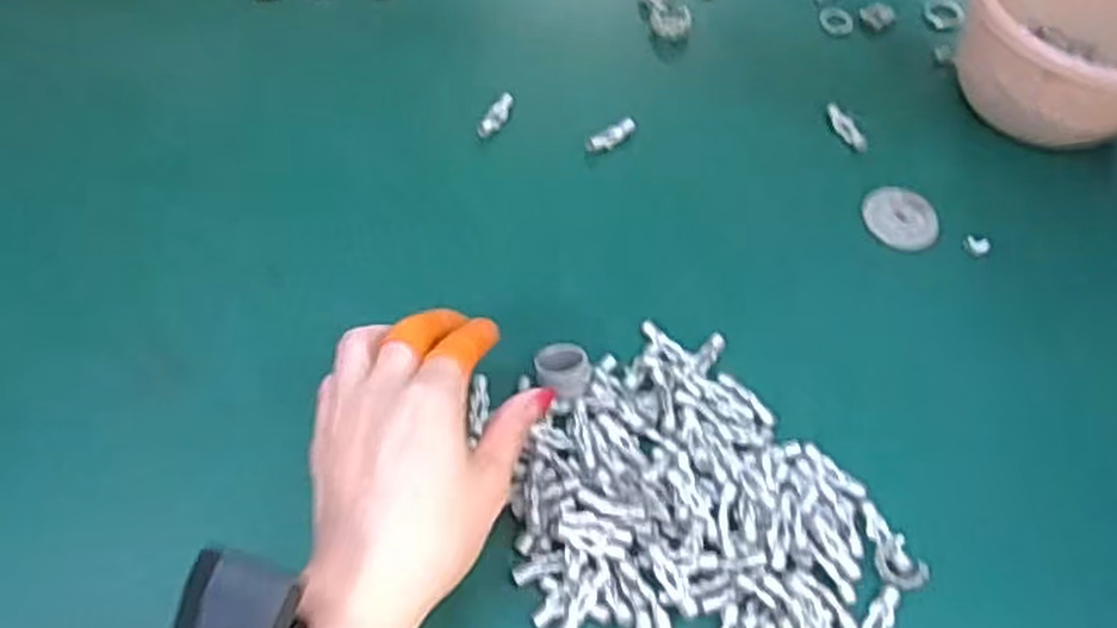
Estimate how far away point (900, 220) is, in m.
0.527
